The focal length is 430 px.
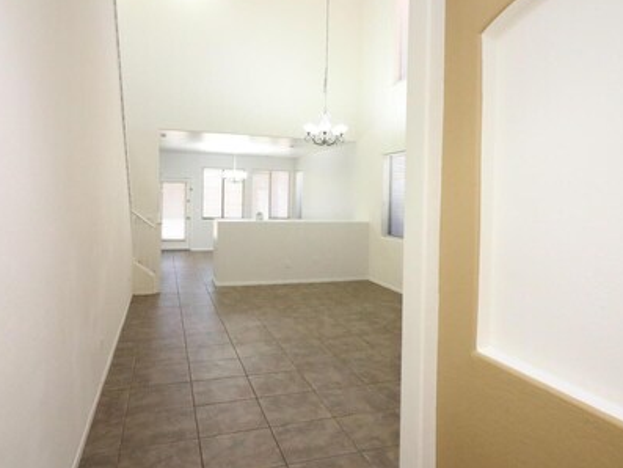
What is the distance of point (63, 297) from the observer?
227cm

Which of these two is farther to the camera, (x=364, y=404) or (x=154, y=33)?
(x=154, y=33)

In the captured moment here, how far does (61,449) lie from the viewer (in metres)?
2.24

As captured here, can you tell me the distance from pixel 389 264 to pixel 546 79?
6192mm

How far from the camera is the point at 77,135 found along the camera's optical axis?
2.56 m

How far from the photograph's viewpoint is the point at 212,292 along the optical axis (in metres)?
7.23

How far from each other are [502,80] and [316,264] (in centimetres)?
662

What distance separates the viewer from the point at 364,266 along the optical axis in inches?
331

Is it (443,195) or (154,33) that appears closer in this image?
(443,195)

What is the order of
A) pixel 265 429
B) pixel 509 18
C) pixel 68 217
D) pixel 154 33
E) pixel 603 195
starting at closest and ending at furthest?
1. pixel 603 195
2. pixel 509 18
3. pixel 68 217
4. pixel 265 429
5. pixel 154 33

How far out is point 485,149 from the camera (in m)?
1.75

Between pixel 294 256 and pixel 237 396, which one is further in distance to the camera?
pixel 294 256

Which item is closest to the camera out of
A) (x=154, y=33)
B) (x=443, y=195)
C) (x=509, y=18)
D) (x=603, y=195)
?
(x=603, y=195)

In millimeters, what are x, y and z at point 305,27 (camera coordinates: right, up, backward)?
(-111, 4114, -8350)

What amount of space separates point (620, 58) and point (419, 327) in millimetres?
1338

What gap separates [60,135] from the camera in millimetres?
2169

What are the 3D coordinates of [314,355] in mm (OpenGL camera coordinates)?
(42, -1206, -4363)

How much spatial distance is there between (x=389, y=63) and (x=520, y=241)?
6.74 metres

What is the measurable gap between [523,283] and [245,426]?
7.15 feet

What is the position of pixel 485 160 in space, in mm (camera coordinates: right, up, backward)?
(734, 309, -1755)

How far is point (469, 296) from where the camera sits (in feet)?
6.01

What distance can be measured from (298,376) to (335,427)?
0.91m

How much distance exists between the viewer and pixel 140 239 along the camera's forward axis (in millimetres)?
7396
